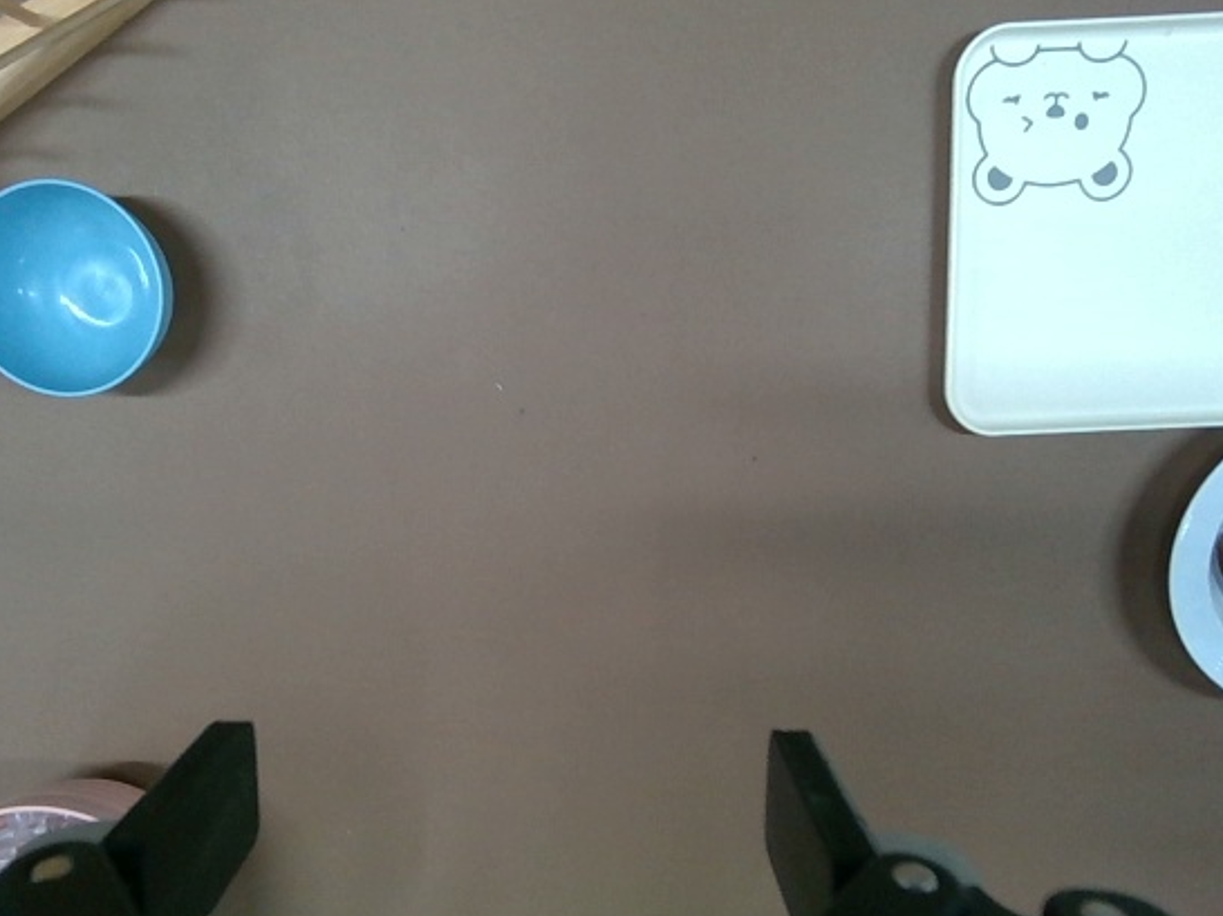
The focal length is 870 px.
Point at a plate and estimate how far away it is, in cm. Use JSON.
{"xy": [1112, 294], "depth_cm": 58.4}
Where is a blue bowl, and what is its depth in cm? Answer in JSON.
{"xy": [61, 276], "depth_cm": 58.0}
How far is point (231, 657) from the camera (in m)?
0.640
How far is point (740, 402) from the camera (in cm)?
60.2
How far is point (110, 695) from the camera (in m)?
0.646
